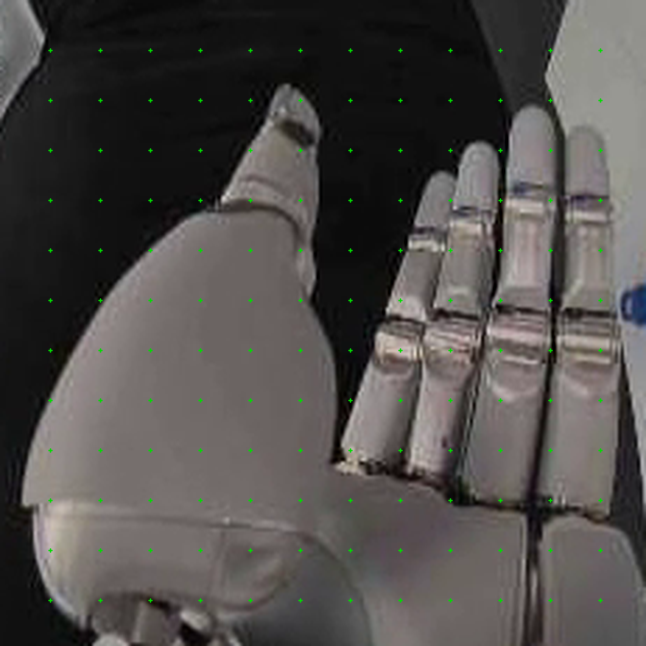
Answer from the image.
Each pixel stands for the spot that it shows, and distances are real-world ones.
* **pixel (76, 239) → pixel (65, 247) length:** 0.039 metres
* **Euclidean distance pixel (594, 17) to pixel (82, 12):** 1.717 metres
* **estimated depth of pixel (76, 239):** 0.848 metres
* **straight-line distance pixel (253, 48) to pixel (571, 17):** 0.970 metres
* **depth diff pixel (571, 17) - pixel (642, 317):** 0.060 metres
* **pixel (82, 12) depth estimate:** 1.138 metres
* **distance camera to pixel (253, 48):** 0.992 metres
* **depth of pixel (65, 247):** 0.846 metres
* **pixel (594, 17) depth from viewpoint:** 0.210 metres
